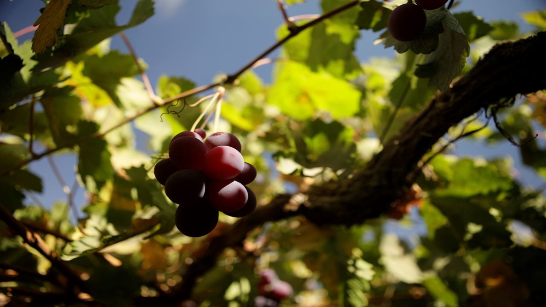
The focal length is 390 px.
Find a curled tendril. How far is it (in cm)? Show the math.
Position in the image: (499, 125)
Edge pixels: (497, 104), (520, 146)
Apparent size = √((520 − 497)² + (146 − 104)²) = 48 px
Actual size ≈ 3.5 cm
Depth = focal length × actual size / apparent size = 390 × 3.5 / 48 = 28.4 cm
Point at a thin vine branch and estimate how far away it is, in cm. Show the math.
Position in the image: (449, 143)
Edge pixels: (411, 175), (488, 120)
Apparent size = √((488 − 411)² + (175 − 120)²) = 95 px
Actual size ≈ 7.6 cm
Depth = focal length × actual size / apparent size = 390 × 7.6 / 95 = 31.2 cm
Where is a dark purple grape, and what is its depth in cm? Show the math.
Position in the image: (222, 163)
Edge pixels: (202, 167), (243, 159)
Apparent size = √((243 − 202)² + (167 − 159)²) = 42 px
Actual size ≈ 2.5 cm
Depth = focal length × actual size / apparent size = 390 × 2.5 / 42 = 23.2 cm
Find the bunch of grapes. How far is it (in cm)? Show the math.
Position in the image: (206, 180)
Edge pixels: (196, 130), (213, 228)
Apparent size = √((213 − 196)² + (228 − 130)²) = 99 px
Actual size ≈ 6.0 cm
Depth = focal length × actual size / apparent size = 390 × 6.0 / 99 = 23.6 cm
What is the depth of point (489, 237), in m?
0.372
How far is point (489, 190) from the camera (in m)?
0.392
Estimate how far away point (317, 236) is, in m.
0.442
